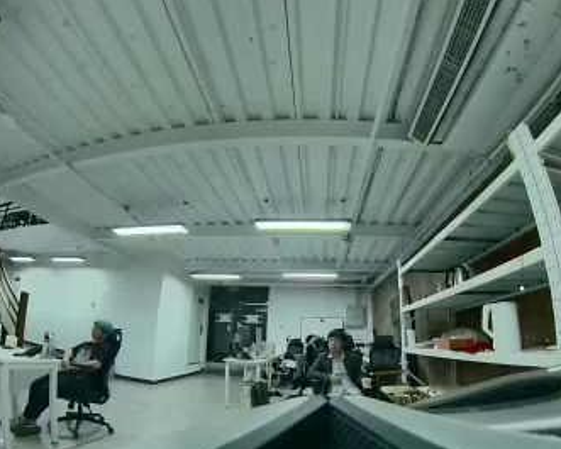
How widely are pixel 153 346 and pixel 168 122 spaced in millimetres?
4412

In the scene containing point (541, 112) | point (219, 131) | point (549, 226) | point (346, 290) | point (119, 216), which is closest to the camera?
point (549, 226)

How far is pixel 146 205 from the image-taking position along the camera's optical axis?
12.275 feet

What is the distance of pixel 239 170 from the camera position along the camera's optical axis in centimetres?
288.9

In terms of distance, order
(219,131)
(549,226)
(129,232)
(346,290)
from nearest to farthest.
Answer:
(549,226) → (219,131) → (129,232) → (346,290)

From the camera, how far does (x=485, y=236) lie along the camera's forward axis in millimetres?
1540

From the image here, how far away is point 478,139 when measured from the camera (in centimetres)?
161.7

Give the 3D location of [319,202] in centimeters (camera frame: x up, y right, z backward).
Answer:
(29.9, 51.0, -338.6)

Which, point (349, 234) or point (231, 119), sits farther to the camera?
point (349, 234)

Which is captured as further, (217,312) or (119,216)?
(217,312)

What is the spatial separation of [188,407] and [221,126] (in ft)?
12.145

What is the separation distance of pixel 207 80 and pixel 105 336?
2.670m

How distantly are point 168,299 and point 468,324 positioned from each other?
556.5cm

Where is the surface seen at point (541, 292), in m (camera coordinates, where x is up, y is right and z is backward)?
(-0.385, 1.724, -1.136)

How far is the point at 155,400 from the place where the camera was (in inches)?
129.65

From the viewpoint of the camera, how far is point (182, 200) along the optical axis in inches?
141.07

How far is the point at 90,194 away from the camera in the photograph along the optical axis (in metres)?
3.436

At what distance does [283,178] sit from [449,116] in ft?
6.065

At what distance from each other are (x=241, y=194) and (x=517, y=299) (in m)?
3.129

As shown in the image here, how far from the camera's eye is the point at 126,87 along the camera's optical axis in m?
1.904

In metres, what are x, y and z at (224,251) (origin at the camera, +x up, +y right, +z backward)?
(-0.559, -1.195, -5.448)

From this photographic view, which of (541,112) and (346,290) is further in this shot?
(346,290)

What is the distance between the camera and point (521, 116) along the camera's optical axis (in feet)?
4.316
